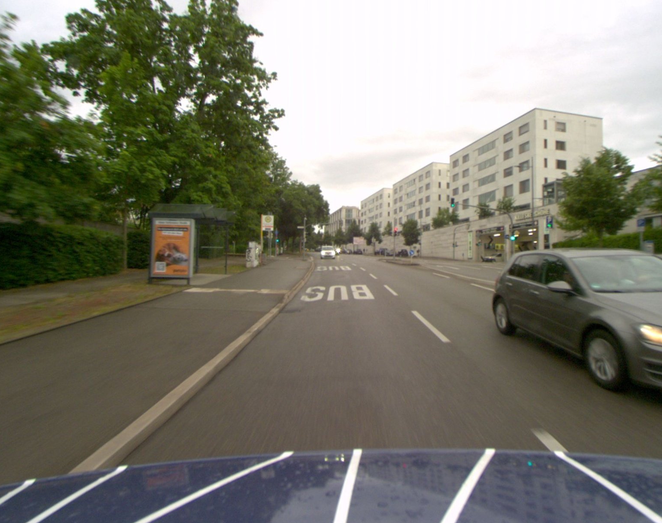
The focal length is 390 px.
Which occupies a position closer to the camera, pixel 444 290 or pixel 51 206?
pixel 51 206

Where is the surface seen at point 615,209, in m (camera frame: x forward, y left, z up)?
(22.39, -17.23, 3.10)

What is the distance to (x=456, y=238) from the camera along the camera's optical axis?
6877 cm

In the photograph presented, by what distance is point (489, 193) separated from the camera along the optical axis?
222 ft

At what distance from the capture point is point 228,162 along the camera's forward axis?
94.6ft

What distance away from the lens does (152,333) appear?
7.52 m

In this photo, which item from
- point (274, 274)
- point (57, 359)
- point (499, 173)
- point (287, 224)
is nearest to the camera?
point (57, 359)

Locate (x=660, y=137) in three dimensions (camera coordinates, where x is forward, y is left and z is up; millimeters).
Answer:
(24466, -22079, 8258)

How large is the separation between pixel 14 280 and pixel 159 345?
7534 mm

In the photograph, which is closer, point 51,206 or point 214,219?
point 51,206

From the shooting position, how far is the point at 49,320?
836 centimetres

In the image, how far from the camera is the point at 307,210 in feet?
212

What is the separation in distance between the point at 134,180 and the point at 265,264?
1135 centimetres

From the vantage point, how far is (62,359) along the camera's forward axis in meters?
5.94

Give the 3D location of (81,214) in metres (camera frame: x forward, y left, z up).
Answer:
(10.21, 6.14, 1.16)

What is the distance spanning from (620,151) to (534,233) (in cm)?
3407

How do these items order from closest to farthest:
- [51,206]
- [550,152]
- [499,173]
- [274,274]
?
[51,206] → [274,274] → [550,152] → [499,173]

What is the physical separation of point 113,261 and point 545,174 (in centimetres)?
5799

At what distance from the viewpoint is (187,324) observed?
828 cm

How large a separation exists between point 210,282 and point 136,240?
5123 mm

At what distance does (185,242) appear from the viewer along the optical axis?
45.3 feet

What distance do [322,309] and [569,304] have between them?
675cm

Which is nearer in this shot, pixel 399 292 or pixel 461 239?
pixel 399 292
